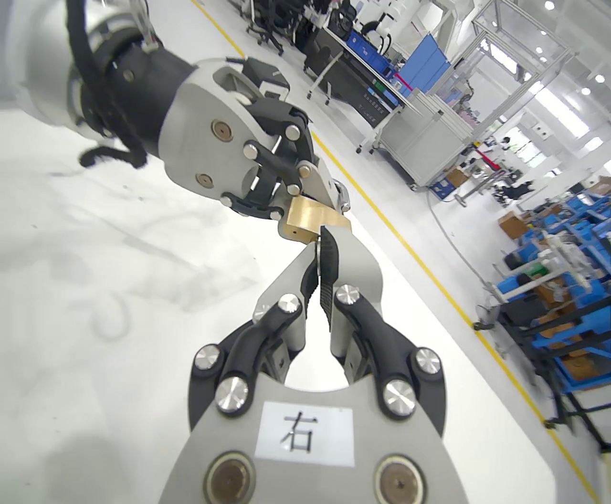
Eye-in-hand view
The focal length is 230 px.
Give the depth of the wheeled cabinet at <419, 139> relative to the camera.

297.0 cm

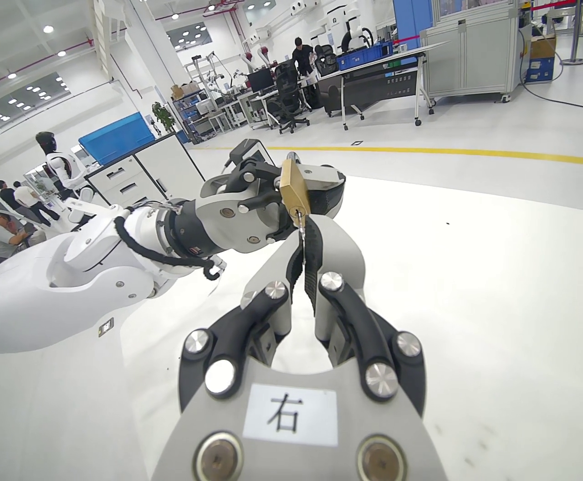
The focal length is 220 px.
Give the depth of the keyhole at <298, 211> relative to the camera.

15.3 cm

